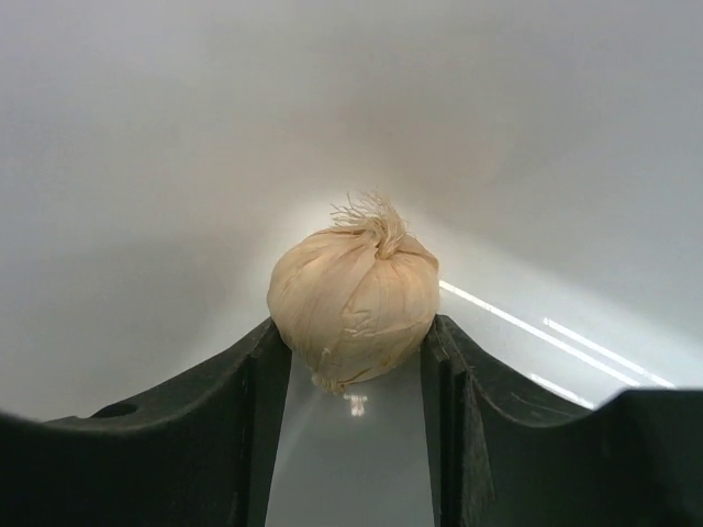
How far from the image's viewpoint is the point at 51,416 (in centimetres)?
15.5

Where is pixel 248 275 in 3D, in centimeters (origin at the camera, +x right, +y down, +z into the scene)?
(-3.4, 0.4, 16.0)

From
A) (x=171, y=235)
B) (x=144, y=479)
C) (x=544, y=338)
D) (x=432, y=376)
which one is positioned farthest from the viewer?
(x=171, y=235)

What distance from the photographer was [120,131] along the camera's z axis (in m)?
0.18

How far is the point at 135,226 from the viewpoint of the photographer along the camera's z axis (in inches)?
6.71

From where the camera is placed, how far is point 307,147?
0.17 meters

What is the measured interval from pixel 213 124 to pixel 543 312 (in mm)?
133

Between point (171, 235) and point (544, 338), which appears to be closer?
point (544, 338)

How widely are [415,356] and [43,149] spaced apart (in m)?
0.16

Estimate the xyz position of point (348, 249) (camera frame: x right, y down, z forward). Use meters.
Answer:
(-0.001, -0.004, 0.124)

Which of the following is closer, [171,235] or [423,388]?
[423,388]

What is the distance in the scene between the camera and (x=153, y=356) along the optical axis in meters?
0.16

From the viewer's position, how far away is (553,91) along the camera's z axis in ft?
0.53

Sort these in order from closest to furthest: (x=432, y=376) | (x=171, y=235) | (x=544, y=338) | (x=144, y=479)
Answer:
(x=144, y=479)
(x=432, y=376)
(x=544, y=338)
(x=171, y=235)

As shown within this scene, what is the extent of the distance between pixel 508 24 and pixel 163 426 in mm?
171

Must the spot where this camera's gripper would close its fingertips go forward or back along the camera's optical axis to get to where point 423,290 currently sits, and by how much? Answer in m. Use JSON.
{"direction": "back", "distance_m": 0.021}

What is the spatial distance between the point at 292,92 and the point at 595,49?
10.9 centimetres

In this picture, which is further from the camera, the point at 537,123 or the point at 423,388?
the point at 537,123

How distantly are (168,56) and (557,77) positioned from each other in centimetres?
14.6

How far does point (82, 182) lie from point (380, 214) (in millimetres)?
115

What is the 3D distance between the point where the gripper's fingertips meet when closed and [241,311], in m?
0.04

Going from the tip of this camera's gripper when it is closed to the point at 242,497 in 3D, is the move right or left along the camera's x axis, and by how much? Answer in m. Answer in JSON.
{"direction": "left", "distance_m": 0.023}

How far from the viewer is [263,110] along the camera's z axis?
17.6 cm

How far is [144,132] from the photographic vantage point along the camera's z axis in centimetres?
18.0

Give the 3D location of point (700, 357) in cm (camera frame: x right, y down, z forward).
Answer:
(10.6, 2.9, 13.7)

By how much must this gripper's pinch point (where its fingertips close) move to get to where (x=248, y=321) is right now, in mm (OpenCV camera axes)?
(-35, 0, 6)

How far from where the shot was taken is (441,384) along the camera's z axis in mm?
108
